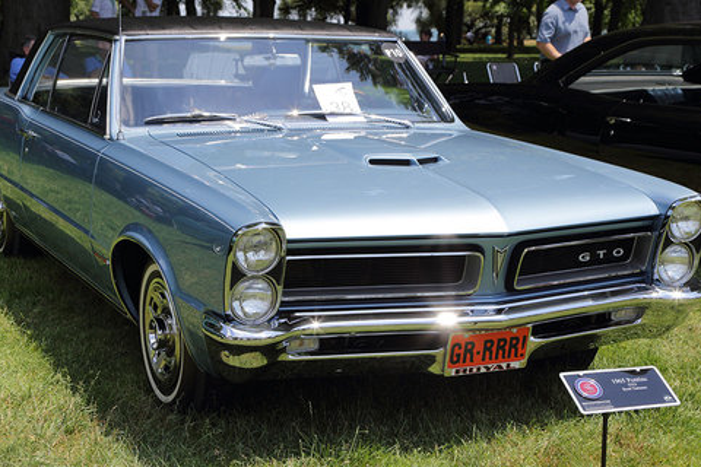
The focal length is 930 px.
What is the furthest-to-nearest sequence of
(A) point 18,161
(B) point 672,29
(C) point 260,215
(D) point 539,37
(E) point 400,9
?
(E) point 400,9 → (D) point 539,37 → (B) point 672,29 → (A) point 18,161 → (C) point 260,215

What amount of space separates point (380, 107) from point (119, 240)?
162 centimetres

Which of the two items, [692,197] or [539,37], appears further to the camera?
[539,37]

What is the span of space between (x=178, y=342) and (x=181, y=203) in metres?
0.57

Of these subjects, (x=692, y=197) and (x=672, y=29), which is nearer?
(x=692, y=197)

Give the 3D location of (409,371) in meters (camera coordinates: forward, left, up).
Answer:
(3.28, -0.21, -0.49)

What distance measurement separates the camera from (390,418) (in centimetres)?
373

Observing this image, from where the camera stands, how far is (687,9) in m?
11.5

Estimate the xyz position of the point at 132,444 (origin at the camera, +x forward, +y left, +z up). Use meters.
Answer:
(3.39, 0.81, -0.78)

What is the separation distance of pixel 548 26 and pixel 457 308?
582 cm

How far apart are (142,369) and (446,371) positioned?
5.06 feet

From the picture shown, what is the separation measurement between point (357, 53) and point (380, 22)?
46.9 feet

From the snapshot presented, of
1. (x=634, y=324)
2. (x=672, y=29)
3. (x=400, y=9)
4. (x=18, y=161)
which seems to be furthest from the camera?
(x=400, y=9)

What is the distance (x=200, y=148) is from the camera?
385 cm

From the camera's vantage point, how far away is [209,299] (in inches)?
122

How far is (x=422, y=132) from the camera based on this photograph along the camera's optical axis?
4.56 meters

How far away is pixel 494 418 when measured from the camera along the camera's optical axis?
3.76m

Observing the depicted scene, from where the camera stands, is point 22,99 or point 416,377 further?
point 22,99

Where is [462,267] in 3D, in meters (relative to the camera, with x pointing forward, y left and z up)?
(3.32, -0.40, -0.12)

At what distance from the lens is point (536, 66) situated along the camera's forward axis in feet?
24.5

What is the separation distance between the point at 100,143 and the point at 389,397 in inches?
66.2

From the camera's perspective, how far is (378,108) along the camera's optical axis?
15.4 ft

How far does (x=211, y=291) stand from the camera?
308 centimetres
